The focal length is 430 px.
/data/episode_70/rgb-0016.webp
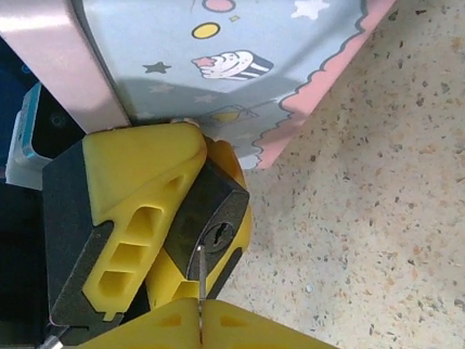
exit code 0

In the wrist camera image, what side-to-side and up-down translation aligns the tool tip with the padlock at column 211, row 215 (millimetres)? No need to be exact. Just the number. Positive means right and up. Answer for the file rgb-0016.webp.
3, 6

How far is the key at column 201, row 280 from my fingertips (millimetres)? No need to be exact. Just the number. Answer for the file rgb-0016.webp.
31

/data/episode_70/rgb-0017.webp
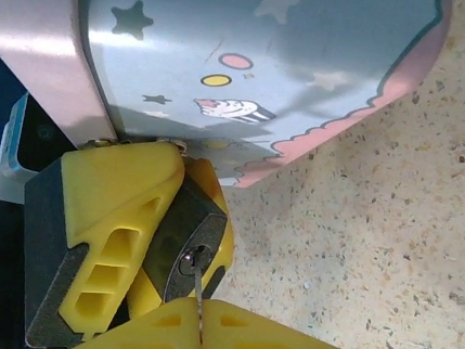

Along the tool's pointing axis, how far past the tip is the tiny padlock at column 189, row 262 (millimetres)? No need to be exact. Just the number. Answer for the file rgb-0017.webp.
29

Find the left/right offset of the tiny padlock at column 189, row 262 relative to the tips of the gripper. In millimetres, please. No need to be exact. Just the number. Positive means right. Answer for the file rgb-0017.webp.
-4

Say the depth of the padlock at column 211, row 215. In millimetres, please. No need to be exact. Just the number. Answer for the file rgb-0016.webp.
120

